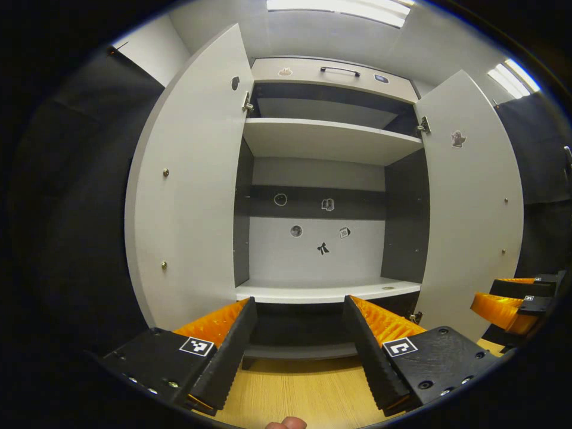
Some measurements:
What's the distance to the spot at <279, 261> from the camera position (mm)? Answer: Maybe 607 millimetres.
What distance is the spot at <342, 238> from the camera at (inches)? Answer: Estimated at 23.5 inches.
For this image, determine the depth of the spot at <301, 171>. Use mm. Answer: I'd estimate 588 millimetres.
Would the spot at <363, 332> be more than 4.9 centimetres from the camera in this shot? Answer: Yes.
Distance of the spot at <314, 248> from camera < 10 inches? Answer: No.
